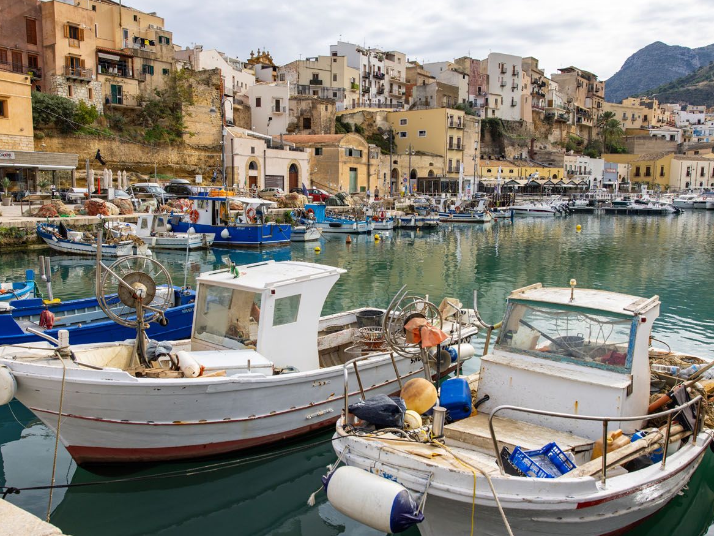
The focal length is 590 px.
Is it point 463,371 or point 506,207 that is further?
point 506,207

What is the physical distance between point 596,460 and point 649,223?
176 ft

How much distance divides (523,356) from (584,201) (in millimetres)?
72400

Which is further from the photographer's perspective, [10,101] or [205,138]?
[205,138]

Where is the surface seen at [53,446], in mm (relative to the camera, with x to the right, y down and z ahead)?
(-4226, 2488, 8035)

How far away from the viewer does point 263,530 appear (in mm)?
6425

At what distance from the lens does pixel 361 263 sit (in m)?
27.1

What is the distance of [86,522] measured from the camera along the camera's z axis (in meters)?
6.32

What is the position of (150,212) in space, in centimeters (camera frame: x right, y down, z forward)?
(-1188, -320, 3357)

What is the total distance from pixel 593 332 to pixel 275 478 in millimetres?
4172

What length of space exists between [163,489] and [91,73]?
42.9 meters

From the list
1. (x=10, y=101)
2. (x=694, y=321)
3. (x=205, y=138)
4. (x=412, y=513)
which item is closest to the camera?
(x=412, y=513)

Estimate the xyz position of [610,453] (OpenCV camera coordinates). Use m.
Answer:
(2.30, 1.69, 5.52)

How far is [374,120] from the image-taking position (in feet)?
226

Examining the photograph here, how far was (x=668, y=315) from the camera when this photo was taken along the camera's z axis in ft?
55.8

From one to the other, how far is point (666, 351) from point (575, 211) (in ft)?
214

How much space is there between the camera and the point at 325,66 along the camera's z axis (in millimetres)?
69859

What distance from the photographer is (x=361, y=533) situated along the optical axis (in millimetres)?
6351

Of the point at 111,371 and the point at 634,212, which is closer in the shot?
the point at 111,371

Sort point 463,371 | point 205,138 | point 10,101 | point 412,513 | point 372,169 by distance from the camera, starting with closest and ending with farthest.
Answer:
point 412,513 < point 463,371 < point 10,101 < point 205,138 < point 372,169

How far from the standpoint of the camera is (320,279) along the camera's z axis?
27.7 ft

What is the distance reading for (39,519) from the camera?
279 centimetres

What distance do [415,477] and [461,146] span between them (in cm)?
6896
